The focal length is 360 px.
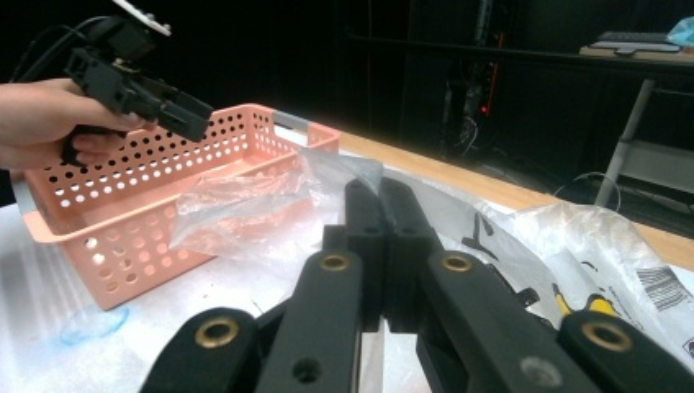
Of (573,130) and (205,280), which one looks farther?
(573,130)

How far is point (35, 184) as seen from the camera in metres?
0.390

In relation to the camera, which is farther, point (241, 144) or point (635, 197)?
point (635, 197)

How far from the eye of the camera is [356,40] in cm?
137.7

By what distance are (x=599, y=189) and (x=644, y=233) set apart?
1294mm

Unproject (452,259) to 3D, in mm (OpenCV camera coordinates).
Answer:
(22, 13, 74)

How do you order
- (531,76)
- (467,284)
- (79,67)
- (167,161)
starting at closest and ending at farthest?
(467,284) < (79,67) < (167,161) < (531,76)

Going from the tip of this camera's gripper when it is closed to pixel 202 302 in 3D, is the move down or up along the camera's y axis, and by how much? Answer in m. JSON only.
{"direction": "down", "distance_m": 0.084}

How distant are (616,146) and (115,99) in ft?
5.560

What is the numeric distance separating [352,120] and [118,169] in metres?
1.228

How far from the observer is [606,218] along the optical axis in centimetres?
29.4

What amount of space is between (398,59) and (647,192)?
45.35 inches

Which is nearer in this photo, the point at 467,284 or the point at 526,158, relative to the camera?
the point at 467,284

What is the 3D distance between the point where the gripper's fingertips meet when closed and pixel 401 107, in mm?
1638

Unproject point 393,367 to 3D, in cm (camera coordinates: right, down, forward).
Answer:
(3.2, 11.4, 23.6)

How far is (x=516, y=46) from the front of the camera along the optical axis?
5.902 ft

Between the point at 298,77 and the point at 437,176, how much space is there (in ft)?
3.111

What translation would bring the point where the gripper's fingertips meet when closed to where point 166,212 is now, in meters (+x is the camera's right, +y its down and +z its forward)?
(-0.159, 0.007, 0.183)

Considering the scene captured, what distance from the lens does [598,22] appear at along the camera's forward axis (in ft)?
4.897

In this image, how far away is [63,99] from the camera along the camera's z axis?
29.8cm

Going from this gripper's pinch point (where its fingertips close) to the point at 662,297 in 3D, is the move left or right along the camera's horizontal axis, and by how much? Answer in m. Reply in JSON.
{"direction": "right", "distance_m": 0.213}

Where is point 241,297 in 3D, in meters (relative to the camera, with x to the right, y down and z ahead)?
(-0.090, 0.087, 0.305)

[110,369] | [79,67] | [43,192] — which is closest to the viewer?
[110,369]

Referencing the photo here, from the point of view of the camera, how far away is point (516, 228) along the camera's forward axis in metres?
0.317

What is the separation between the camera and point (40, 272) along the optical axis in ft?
1.125

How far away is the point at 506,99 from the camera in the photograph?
192.3 centimetres

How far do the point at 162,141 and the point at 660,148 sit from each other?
5.397 ft
